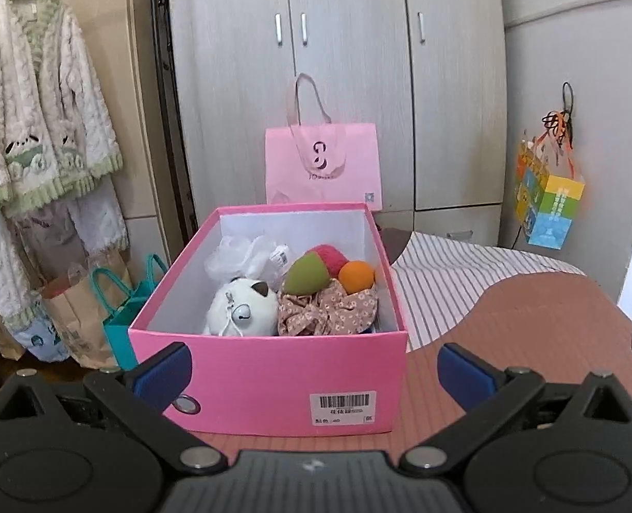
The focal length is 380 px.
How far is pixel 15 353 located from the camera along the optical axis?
109.3 cm

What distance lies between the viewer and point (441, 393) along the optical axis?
330 mm

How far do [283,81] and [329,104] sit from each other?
15.2cm

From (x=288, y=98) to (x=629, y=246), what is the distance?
96.9 cm

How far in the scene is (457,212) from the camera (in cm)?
124.9

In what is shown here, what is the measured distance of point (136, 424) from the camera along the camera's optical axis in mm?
67

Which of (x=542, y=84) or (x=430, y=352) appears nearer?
(x=430, y=352)

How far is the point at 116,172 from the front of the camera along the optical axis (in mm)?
1187

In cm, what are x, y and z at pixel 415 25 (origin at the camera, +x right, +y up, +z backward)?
(30.2, 69.5, -97.9)

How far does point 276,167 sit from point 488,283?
689mm

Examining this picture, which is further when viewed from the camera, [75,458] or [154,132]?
[154,132]

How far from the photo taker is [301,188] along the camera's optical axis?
1026mm

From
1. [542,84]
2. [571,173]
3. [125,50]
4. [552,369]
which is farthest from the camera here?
[125,50]

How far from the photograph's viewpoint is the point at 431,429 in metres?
0.292

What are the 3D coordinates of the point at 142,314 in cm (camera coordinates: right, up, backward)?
(-13.5, -4.5, -27.7)

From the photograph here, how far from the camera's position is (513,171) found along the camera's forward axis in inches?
45.92

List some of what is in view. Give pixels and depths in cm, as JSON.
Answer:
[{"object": "orange ball", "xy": [357, 273], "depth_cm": 41.4}, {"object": "white plush toy", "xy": [245, 307], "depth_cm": 35.9}, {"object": "green ball", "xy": [305, 273], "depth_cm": 40.7}, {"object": "pink box", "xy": [255, 376], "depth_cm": 26.3}]

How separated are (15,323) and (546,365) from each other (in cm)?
115.7
